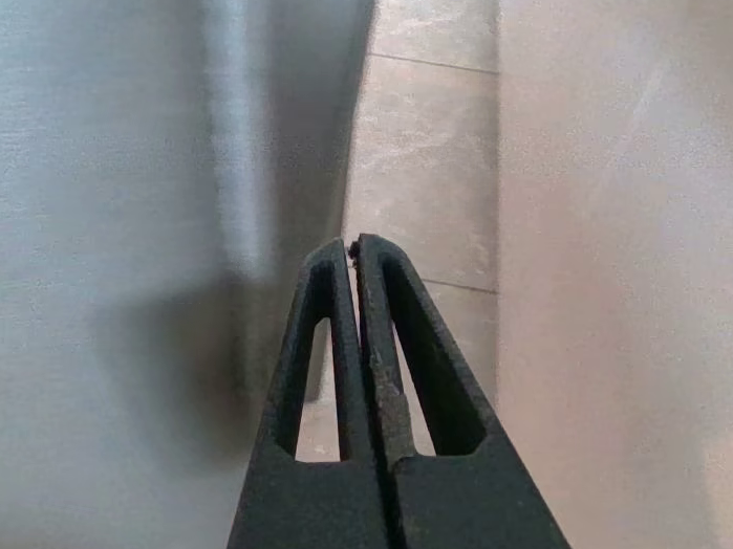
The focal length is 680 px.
Query: How far is the spot at (668, 26) from me, looking through this camera?
Result: around 19.1 in
Query: Please give distance of the spot at (717, 378) from the spot at (668, 26).
Result: around 10.6 in
Query: Tell which is farther away: the spot at (595, 543) or the spot at (717, 378).
Result: the spot at (595, 543)
Query: Tell which is farther away: the spot at (730, 372) or the spot at (685, 338).
Result: the spot at (685, 338)
Query: Is the spot at (732, 198) in front of the spot at (601, 321), as seen from the camera? (yes/no)
Result: yes
Query: Please estimate how far the spot at (730, 372) lies from the spot at (732, 198).
Result: around 3.6 in
Query: Can you measure the spot at (595, 543) to the spot at (601, 321)?
Result: around 6.2 in
